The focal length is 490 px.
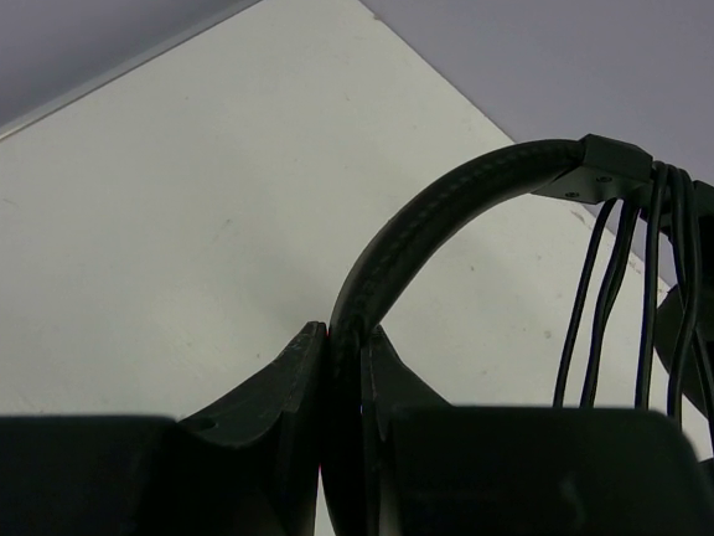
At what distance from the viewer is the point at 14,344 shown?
1.172 feet

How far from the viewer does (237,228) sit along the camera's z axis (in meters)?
0.434

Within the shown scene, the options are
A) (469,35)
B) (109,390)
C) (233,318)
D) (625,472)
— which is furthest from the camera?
(469,35)

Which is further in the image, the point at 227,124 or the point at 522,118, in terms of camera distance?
the point at 522,118

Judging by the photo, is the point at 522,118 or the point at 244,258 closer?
the point at 244,258

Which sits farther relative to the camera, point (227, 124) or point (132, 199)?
point (227, 124)

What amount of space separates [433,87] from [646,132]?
226mm

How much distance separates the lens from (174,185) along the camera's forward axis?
1.425 feet

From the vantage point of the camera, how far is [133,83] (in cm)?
46.3

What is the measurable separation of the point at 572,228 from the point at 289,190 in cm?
30.8

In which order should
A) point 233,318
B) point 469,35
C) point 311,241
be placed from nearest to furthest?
point 233,318 → point 311,241 → point 469,35

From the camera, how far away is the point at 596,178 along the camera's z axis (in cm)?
15.1

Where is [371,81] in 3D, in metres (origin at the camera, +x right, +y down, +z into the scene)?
(0.016, -0.204, 0.534)

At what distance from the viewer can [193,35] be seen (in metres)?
0.504

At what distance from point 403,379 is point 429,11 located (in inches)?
20.70

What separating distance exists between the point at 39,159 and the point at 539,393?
49.0 cm

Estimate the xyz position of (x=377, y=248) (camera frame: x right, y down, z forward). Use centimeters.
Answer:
(0.6, -0.5, 13.9)

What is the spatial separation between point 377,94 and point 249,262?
24.0 cm

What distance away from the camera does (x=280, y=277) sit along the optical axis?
0.427 metres

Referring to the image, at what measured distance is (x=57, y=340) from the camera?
0.365 m

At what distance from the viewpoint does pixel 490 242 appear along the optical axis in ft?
1.622

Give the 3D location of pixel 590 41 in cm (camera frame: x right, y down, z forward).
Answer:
(20.9, -20.3, 43.3)

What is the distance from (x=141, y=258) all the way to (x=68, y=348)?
88 millimetres
